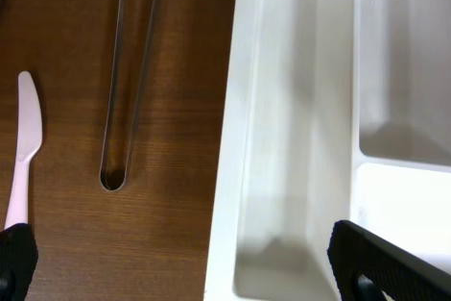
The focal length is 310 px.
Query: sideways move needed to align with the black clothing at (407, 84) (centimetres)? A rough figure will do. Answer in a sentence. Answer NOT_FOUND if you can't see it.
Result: NOT_FOUND
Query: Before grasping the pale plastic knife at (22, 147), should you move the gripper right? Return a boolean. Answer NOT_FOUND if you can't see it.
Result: false
